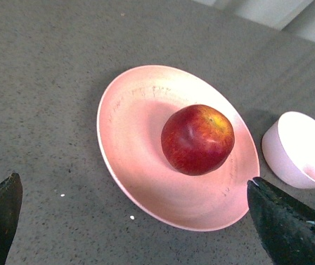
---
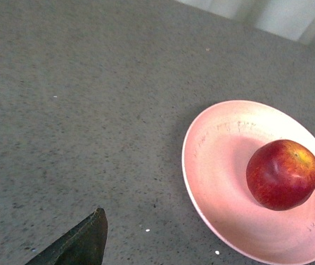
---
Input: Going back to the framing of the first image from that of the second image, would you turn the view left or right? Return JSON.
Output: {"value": "right"}
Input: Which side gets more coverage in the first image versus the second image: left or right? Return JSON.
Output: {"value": "right"}
